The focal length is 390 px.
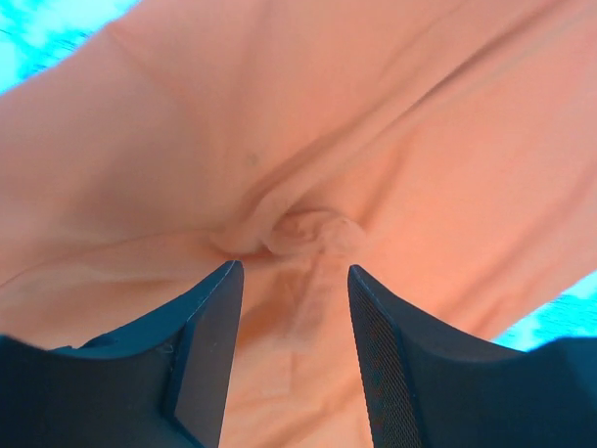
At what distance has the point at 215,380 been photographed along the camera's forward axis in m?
0.105

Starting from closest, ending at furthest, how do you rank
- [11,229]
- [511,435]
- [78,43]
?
1. [511,435]
2. [78,43]
3. [11,229]

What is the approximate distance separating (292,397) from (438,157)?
0.184 m

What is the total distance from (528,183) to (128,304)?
248 millimetres

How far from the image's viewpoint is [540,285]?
27.4 cm

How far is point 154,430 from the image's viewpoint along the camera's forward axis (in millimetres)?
65

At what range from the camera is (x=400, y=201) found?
22.2cm

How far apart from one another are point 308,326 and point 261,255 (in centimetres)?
6.0

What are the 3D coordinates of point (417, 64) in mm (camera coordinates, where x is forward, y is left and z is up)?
(193, -60, 81)

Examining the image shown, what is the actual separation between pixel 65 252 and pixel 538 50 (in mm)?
269

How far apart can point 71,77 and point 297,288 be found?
155 millimetres

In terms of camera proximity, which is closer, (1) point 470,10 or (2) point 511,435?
(2) point 511,435

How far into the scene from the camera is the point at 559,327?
0.974 feet

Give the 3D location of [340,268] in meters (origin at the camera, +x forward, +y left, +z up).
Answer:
(0.231, -0.025, -0.027)

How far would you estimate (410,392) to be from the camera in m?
0.067

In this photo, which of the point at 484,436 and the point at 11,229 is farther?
the point at 11,229

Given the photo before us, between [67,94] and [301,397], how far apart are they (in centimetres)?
22.9

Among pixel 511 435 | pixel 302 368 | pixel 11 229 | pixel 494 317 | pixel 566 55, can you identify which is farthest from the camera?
pixel 494 317

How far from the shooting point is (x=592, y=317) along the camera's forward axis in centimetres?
30.1

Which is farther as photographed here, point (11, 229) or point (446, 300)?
point (446, 300)

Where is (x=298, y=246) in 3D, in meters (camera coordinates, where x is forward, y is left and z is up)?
(0.219, 0.000, -0.013)

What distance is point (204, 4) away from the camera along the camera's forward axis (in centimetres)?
16.3

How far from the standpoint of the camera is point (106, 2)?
0.155 m
